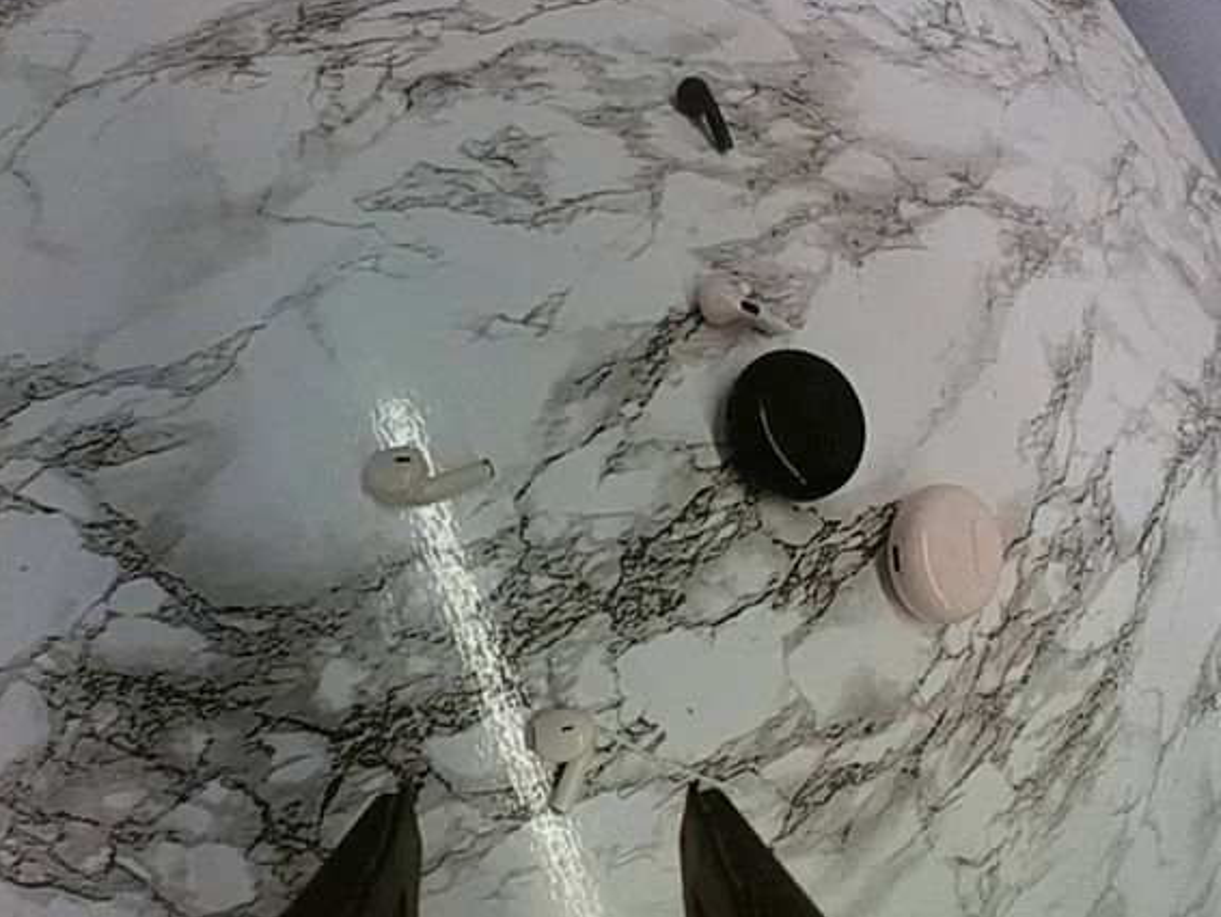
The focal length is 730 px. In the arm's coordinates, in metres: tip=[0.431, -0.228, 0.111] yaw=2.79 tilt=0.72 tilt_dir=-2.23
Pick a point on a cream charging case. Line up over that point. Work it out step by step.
Cream charging case: pixel (945, 553)
Where the gripper would land: (458, 733)
Offset right in the picture ≈ 0.159 m
Offset up in the picture ≈ 0.046 m
Picture right, in the arm's axes = (cos(yaw), sin(yaw)) = (cos(2.79), sin(2.79)) = (-0.939, 0.344)
Picture up, in the arm's axes = (-sin(yaw), cos(yaw)) = (-0.344, -0.939)
Move = offset right · picture right + offset up · picture up = 0.159 · (-0.939, 0.344) + 0.046 · (-0.344, -0.939) = (-0.165, 0.012) m
Target = tip + move = (0.431, -0.228) + (-0.165, 0.012) = (0.266, -0.216) m
Length of the move = √((-0.165)² + 0.012²) = 0.165 m
Lined up before the move (within 0.02 m)? 0.165 ≥ 0.02, so no
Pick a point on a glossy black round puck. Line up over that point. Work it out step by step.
Glossy black round puck: pixel (797, 423)
Where the gripper would land: (458, 733)
Offset right in the picture ≈ 0.101 m
Offset up in the picture ≈ 0.088 m
Picture right, in the arm's axes = (cos(yaw), sin(yaw)) = (cos(2.79), sin(2.79)) = (-0.939, 0.344)
Picture up, in the arm's axes = (-sin(yaw), cos(yaw)) = (-0.344, -0.939)
Move = offset right · picture right + offset up · picture up = 0.101 · (-0.939, 0.344) + 0.088 · (-0.344, -0.939) = (-0.125, -0.048) m
Target = tip + move = (0.431, -0.228) + (-0.125, -0.048) = (0.306, -0.276) m
Length of the move = √((-0.125)² + (-0.048)²) = 0.134 m
Lined up before the move (within 0.02 m)? 0.134 ≥ 0.02, so no
